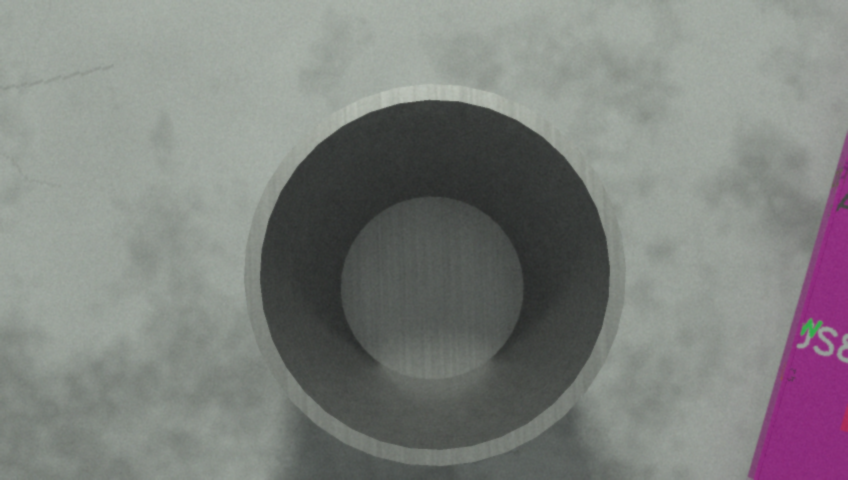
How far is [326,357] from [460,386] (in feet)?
0.152

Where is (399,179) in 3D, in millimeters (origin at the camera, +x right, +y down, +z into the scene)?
(-6, -14, 420)

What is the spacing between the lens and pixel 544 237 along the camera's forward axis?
0.407 m

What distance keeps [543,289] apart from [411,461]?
0.279 feet

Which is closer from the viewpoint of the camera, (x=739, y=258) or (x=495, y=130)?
(x=495, y=130)

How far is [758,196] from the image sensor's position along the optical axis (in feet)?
1.484

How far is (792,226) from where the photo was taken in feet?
1.482

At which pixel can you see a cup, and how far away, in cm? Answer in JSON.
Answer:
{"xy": [434, 274], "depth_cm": 44.7}

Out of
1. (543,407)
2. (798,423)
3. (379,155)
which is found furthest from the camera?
(798,423)

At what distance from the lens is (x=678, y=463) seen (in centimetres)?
44.9

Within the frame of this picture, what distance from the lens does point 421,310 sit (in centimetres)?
44.7

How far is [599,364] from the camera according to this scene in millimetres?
345

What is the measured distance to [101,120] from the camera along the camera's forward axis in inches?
17.84

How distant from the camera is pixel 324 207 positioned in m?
0.392

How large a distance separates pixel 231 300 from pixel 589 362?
13.2cm

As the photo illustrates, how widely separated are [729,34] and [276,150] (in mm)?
116

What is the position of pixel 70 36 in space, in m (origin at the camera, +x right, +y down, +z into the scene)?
(-0.088, -0.051, 0.454)

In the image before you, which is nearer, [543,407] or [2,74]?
[543,407]
